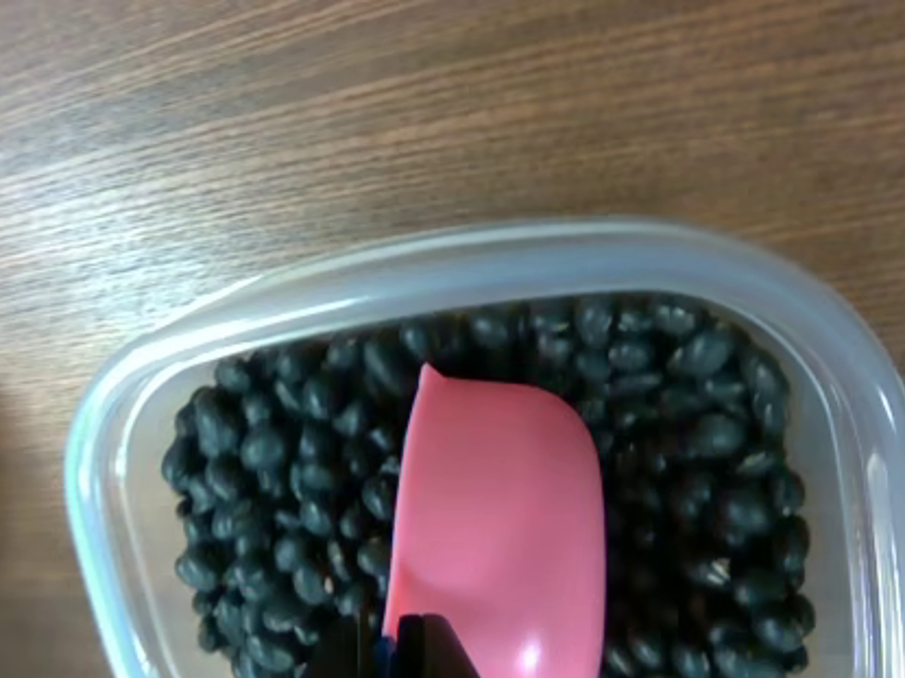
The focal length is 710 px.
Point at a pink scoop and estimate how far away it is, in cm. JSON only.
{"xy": [498, 565], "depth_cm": 11.9}
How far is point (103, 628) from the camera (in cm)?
16.0
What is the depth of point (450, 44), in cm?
17.9
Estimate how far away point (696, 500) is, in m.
0.14
